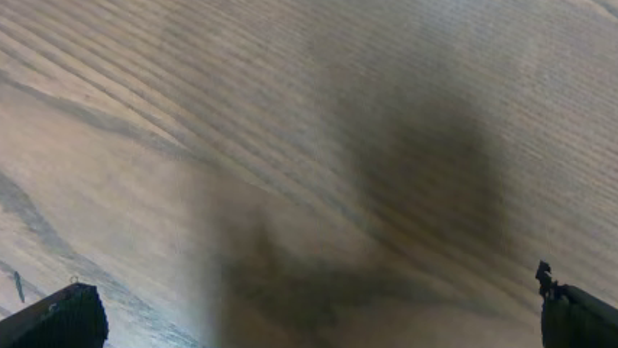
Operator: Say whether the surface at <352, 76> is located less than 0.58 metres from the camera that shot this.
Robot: yes
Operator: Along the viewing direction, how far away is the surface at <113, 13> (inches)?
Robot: 9.7 inches
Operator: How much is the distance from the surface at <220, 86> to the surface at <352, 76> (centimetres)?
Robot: 6.7 centimetres
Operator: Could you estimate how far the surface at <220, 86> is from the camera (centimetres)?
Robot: 23.5 centimetres
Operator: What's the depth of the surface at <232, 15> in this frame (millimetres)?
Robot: 248 millimetres
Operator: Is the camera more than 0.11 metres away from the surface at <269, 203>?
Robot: yes
